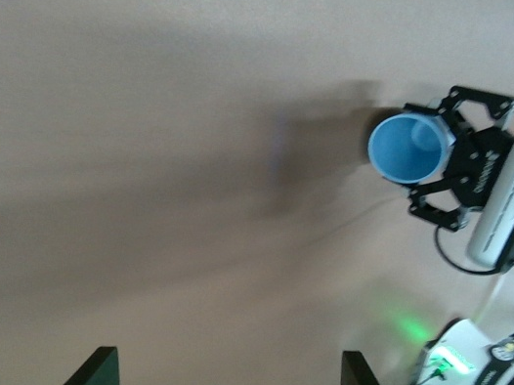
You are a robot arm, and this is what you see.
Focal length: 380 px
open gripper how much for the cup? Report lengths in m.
0.088 meters
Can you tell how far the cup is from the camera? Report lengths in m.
0.422 meters
